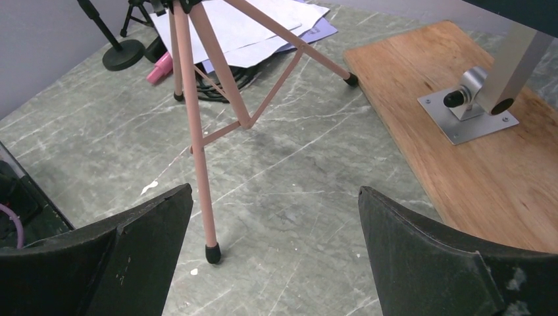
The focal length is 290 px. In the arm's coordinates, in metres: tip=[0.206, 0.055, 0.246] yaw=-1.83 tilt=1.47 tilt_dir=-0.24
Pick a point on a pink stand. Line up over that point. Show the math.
Pink stand: pixel (185, 65)
Going straight down, the gripper lands at: (319, 283)
Error right in the image ≈ -0.108 m
Error up in the image ≈ 0.177 m
Image right, in the arm's axes = (cos(yaw), sin(yaw)) = (cos(-1.83), sin(-1.83)) = (-0.256, -0.967)
Image up, in the arm's axes = (-sin(yaw), cos(yaw)) = (0.967, -0.256)
Move = error right * image right + error up * image up = -0.108 * (-0.256, -0.967) + 0.177 * (0.967, -0.256) = (0.199, 0.059) m
Goal = tip + move = (0.206, 0.055) + (0.199, 0.059) = (0.405, 0.114) m
Distance to move = sqrt(0.199^2 + 0.059^2) = 0.208 m
Already lined up (within 0.02 m)? 0.208 >= 0.02, so no
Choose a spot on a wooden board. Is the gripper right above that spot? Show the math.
Wooden board: pixel (489, 177)
Going straight down, the gripper lands at: (319, 283)
Error right in the image ≈ 0.229 m
Error up in the image ≈ 0.117 m
Image right, in the arm's axes = (cos(yaw), sin(yaw)) = (cos(-1.83), sin(-1.83)) = (-0.256, -0.967)
Image up, in the arm's axes = (-sin(yaw), cos(yaw)) = (0.967, -0.256)
Move = error right * image right + error up * image up = 0.229 * (-0.256, -0.967) + 0.117 * (0.967, -0.256) = (0.055, -0.251) m
Goal = tip + move = (0.206, 0.055) + (0.055, -0.251) = (0.261, -0.196) m
Distance to move = sqrt(0.055^2 + (-0.251)^2) = 0.257 m
Lined up (within 0.02 m)? 0.257 >= 0.02, so no
